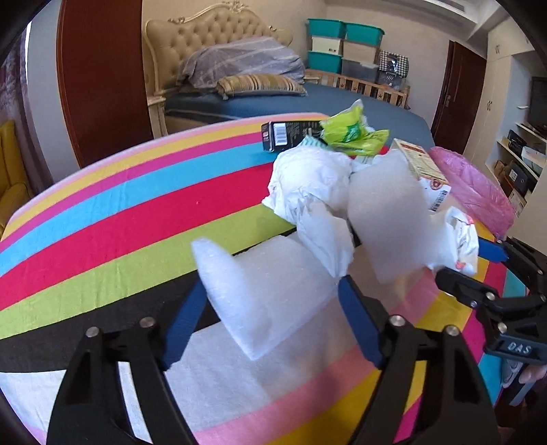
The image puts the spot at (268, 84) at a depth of 111 cm.
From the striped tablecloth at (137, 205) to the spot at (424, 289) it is 29 cm.
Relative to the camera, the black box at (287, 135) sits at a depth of 25 cm.
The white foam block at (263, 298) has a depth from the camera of 10 cm.
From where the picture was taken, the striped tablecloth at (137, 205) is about 20 cm away.
